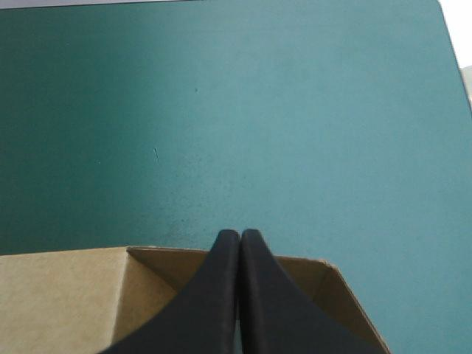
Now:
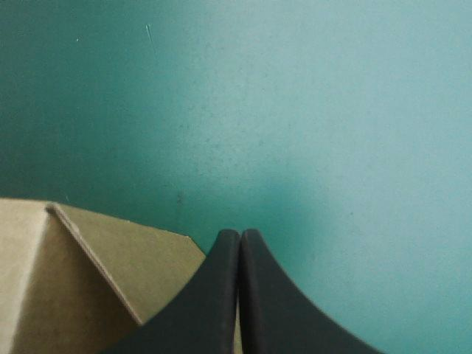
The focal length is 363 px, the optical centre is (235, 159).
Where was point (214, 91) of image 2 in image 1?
[210, 188]
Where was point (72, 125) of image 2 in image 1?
[97, 223]
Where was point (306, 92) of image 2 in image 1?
[277, 184]
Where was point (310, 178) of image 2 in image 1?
[289, 248]
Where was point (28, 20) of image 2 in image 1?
[64, 147]
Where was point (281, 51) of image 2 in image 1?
[256, 157]
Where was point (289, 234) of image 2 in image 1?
hidden
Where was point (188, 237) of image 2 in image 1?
hidden
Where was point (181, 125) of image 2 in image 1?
[185, 216]
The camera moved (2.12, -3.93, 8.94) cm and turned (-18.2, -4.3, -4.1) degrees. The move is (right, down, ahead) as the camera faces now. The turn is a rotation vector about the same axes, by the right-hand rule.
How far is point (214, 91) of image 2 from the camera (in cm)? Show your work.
Match in image 1: (210, 188)
Lens distortion: small
Without the rotation = (210, 188) rotated by (18.2, 4.3, 4.1) degrees = (239, 70)
Disparity in x = 239 − 214 = 25 px
Pixels from centre = 239 − 235 = 4 px
Depth = (focal length × move right − pixels from centre × move ahead) / disparity = (363 × 2.12 − 4 × 8.94) / 25 = (769.56 − 35.76) / 25 = 733.8 / 25 = 29.4 cm
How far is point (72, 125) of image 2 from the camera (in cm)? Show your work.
Match in image 1: (97, 223)
Lens distortion: small
Without the rotation = (97, 223) rotated by (18.2, 4.3, 4.1) degrees = (128, 98)
Disparity in x = 128 − 72 = 56 px
Pixels from centre = 128 − 235 = -107 px
Depth = (focal length × move right − pixels from centre × move ahead) / disparity = (363 × 2.12 − (-107) × 8.94) / 56 = (769.56 − (-956.58)) / 56 = 1726.14 / 56 = 30.8 cm
